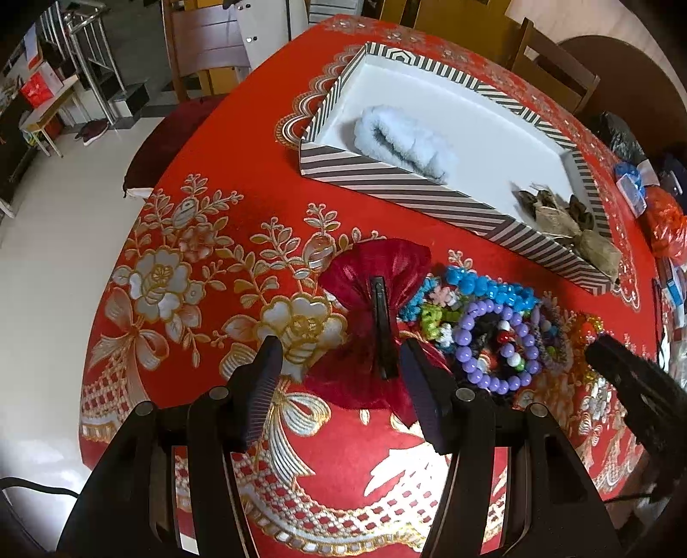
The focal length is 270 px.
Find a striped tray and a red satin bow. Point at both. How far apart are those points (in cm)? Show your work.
Striped tray: at (325, 163), depth ~ 16.0 cm
Red satin bow: at (347, 378), depth ~ 12.9 cm
Gap across the image ~ 12.7 cm
Depth gap = 16.0 - 12.9 = 3.1 cm
Distance = sqrt(gap across the image**2 + depth gap**2) = sqrt(12.7**2 + 3.1**2) = 13.1 cm
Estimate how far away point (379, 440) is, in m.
0.131
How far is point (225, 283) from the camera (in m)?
0.149
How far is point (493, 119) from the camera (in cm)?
24.6
